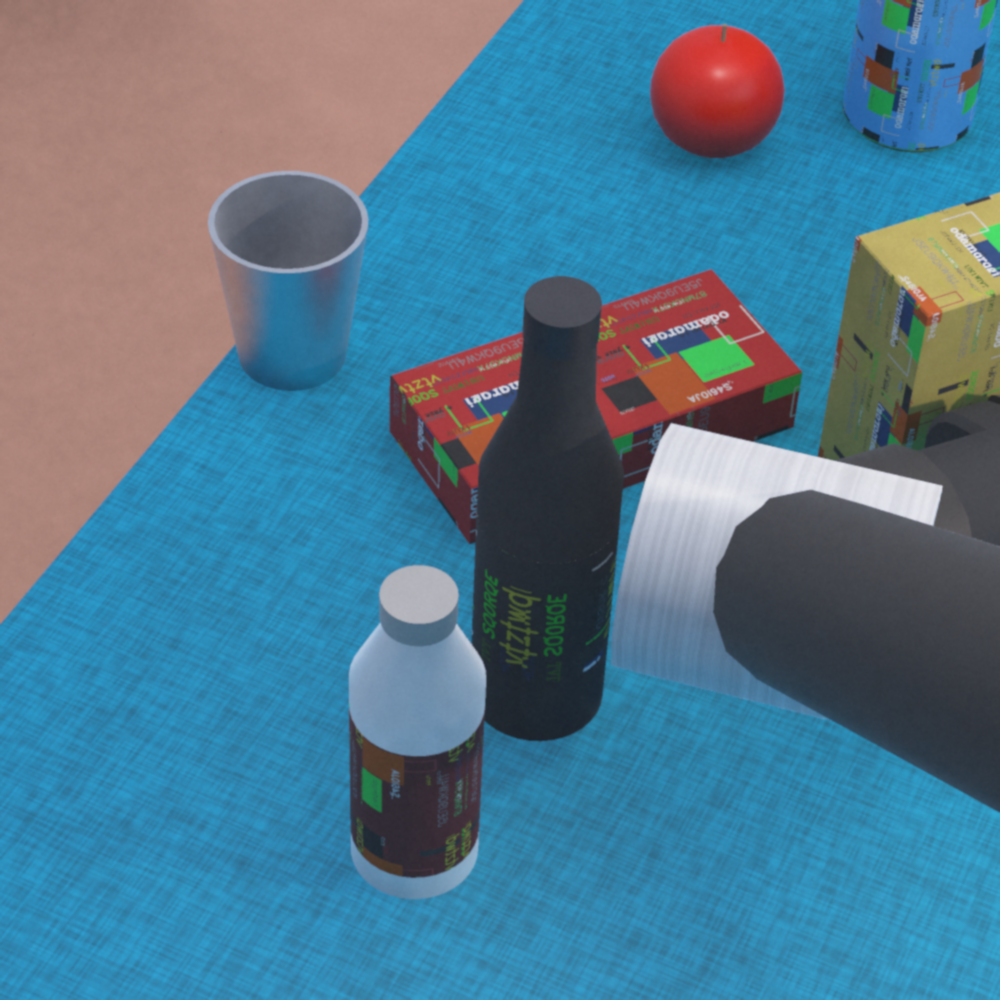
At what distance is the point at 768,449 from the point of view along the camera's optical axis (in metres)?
1.022

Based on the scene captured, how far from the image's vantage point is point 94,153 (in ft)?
9.410

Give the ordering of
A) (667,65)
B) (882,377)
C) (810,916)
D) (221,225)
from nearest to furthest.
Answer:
(810,916) → (882,377) → (221,225) → (667,65)

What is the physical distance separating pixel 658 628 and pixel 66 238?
187.3 centimetres

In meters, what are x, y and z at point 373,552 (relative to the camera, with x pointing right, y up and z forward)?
(-0.060, -0.025, 1.212)

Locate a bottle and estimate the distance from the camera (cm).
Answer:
[416, 740], 100.0 cm

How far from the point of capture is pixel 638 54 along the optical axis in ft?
4.908

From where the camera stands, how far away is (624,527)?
1.229 m

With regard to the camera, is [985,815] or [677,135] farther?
[677,135]

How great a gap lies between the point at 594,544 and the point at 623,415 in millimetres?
183

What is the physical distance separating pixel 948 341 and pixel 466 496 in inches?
9.24

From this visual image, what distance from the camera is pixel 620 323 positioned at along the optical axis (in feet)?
4.176

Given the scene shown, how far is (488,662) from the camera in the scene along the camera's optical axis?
43.84 inches

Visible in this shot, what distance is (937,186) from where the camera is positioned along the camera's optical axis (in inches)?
55.90

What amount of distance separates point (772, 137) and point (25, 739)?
1.875 feet

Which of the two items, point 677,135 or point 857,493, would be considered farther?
point 677,135

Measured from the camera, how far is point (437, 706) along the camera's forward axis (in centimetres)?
99.3

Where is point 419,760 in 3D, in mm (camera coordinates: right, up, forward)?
(-32, -102, 1009)
